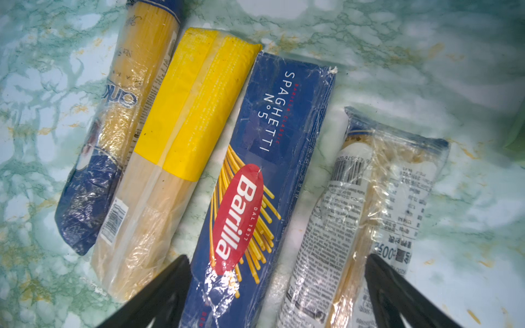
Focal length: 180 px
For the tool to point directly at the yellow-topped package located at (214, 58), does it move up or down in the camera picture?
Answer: up
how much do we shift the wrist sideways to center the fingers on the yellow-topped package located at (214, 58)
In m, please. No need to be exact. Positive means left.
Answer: 0.06
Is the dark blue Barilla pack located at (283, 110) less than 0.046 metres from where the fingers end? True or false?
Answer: False
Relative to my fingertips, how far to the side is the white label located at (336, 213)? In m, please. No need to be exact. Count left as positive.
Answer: -0.05
